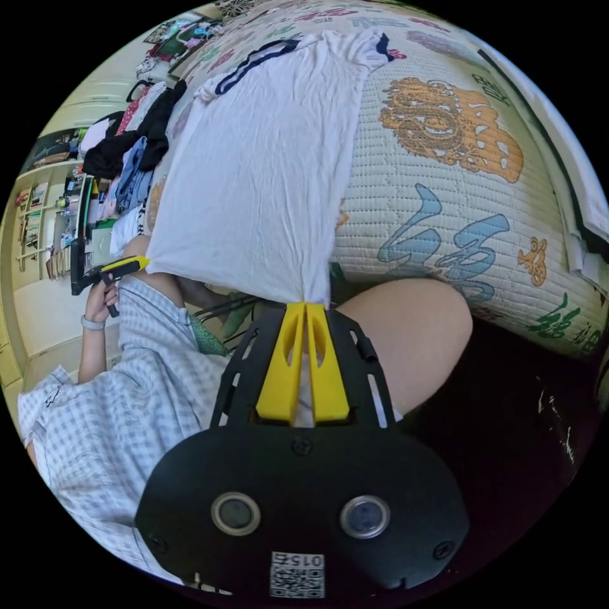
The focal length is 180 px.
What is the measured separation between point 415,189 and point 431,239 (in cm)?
5.1

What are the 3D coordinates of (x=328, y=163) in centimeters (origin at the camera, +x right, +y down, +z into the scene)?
(2.6, -16.0, 16.0)

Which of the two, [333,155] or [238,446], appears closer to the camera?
[238,446]

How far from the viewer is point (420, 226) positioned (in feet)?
0.45

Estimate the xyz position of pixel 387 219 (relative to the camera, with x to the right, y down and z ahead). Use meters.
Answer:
(0.080, -0.086, 0.151)

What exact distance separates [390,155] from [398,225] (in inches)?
3.11

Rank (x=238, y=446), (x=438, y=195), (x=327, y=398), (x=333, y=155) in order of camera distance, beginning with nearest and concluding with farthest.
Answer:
1. (x=238, y=446)
2. (x=327, y=398)
3. (x=438, y=195)
4. (x=333, y=155)

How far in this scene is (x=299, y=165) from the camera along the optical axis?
0.569ft

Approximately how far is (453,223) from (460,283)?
0.07 metres

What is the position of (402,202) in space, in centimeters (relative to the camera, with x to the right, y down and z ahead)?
(9.3, -10.2, 13.9)

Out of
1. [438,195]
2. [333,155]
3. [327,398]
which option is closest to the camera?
[327,398]

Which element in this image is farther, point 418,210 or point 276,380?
point 418,210

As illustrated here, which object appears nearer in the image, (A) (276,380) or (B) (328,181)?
(A) (276,380)

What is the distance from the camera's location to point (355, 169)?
0.15 m

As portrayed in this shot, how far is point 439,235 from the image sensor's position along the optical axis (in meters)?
0.13

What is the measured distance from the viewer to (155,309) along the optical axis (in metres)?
0.31

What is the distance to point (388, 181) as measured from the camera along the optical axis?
0.14m

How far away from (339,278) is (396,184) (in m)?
0.15

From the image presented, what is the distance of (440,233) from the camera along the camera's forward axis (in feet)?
0.43

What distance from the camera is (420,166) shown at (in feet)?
0.40

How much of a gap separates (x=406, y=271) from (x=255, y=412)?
19.3 centimetres

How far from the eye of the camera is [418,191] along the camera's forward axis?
0.424 ft

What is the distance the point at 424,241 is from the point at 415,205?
0.04 meters
